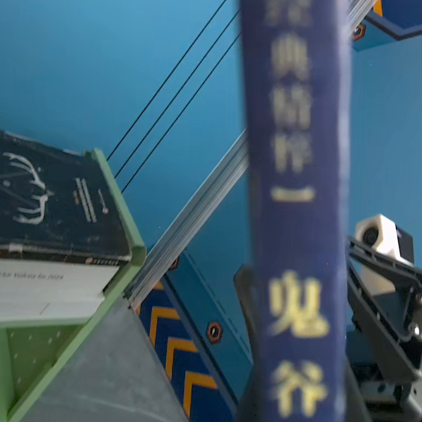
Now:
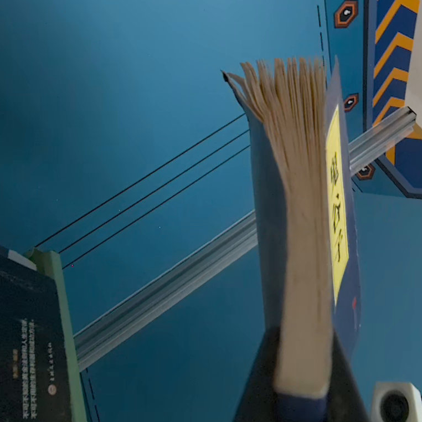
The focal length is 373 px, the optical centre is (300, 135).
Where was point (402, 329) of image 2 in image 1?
[410, 151]
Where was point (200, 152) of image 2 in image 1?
[192, 58]
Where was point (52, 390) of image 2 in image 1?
[105, 211]
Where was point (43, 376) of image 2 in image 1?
[97, 204]
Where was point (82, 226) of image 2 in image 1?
[130, 141]
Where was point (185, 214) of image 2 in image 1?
[208, 114]
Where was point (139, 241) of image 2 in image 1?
[180, 145]
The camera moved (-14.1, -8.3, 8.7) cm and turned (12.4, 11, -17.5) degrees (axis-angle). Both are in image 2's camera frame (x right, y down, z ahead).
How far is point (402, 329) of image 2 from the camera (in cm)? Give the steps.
Match in image 1: (410, 151)
Lens distortion: small, but non-square pixels can throw off triangulation
Estimated depth: about 63.5 cm
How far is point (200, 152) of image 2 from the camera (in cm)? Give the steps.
Match in image 1: (192, 58)
Lens distortion: small, but non-square pixels can throw off triangulation
Estimated depth: about 55.1 cm
